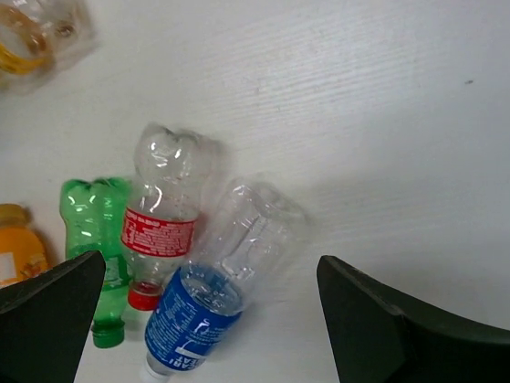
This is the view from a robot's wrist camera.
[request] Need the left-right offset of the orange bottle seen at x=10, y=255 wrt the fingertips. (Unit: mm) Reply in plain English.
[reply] The side offset from the fingertips to the orange bottle seen at x=10, y=255 works out to 204 millimeters to the left.
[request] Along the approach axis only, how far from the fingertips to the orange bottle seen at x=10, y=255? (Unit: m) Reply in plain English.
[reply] The axial distance from the jaws to the orange bottle seen at x=10, y=255 is 0.113 meters.
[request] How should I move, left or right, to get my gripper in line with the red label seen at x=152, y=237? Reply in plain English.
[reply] The lateral correction needed for the red label seen at x=152, y=237 is to the left.
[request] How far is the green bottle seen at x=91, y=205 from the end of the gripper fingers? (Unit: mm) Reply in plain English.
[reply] The distance from the fingertips to the green bottle seen at x=91, y=205 is 206 millimeters.
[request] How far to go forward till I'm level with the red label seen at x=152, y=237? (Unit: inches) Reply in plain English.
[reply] Projected onto the approach axis, the distance from the fingertips to the red label seen at x=152, y=237 comes to 3.5 inches.
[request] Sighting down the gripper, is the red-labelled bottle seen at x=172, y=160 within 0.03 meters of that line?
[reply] no
